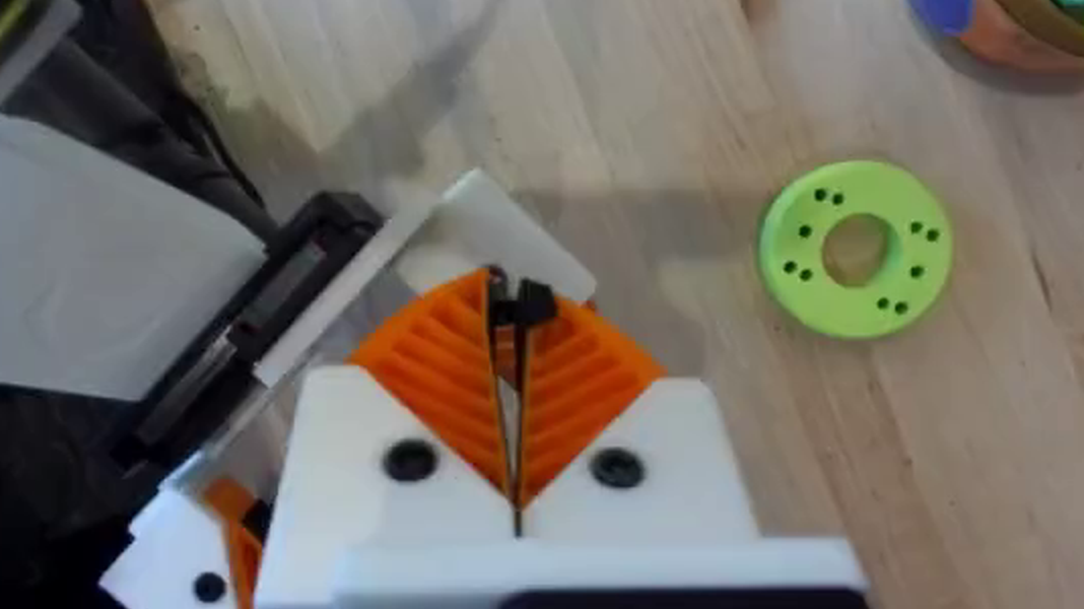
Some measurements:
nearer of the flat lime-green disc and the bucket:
bucket
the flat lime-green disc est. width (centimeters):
9.0
